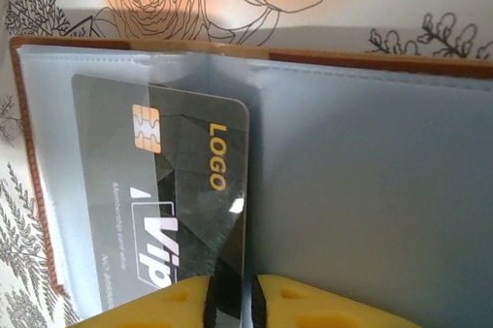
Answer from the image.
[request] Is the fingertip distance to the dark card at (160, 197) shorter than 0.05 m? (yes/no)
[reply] yes
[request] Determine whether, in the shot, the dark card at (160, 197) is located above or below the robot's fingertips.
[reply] above
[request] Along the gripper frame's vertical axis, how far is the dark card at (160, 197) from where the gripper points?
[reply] 0.020 m up
